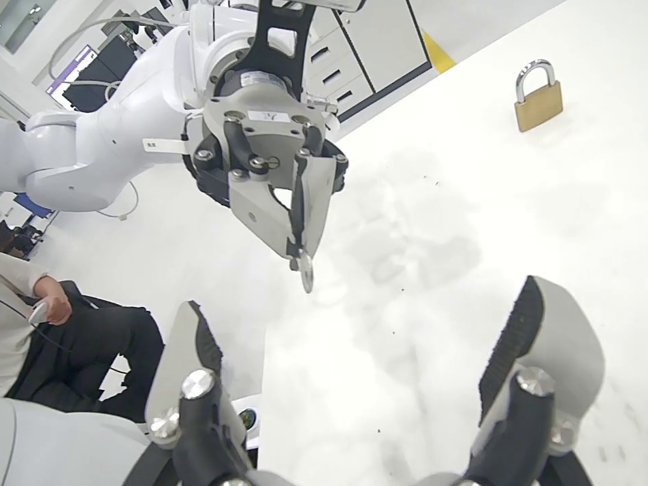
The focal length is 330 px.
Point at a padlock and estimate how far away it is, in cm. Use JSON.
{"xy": [544, 104], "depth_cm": 32.4}
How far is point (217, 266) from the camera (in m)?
2.177
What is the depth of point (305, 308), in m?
0.378
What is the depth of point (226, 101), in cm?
19.5
